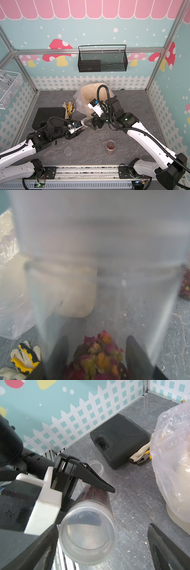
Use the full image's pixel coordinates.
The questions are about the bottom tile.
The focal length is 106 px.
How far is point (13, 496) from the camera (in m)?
0.080
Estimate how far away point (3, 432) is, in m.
0.129
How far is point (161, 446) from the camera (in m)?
0.150
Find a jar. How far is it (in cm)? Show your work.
Pixel: (93, 507)
Endpoints: (68, 512), (115, 543)
Span in pixels = sqrt((115 - 68)^2 + (543 - 512)^2) = 56 px
Real span: about 5.2 cm
Distance = focal length * real span / span in pixels = 106 * 5.2 / 56 = 9.8 cm
